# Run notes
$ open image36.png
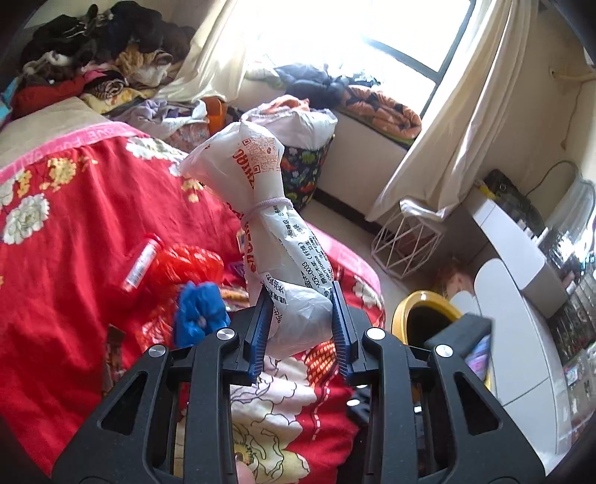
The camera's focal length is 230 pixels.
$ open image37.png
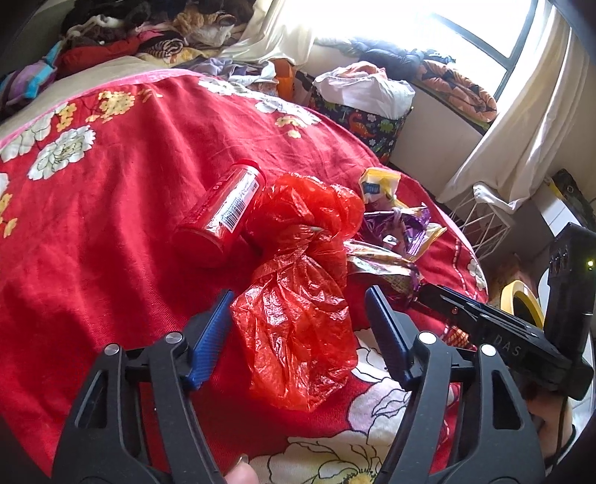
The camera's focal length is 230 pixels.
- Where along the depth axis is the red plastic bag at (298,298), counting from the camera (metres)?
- around 0.104 metres
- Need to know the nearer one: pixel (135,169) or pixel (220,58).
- pixel (135,169)
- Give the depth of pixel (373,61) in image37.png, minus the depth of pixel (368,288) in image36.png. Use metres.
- 0.666 metres
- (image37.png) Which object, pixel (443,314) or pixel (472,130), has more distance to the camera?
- pixel (472,130)
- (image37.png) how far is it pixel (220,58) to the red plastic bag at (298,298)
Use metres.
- around 1.483 metres
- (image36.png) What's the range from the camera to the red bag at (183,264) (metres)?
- around 0.195 metres
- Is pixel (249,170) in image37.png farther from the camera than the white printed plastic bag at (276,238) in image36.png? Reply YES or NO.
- YES
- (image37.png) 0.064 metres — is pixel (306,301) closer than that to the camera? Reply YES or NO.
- NO
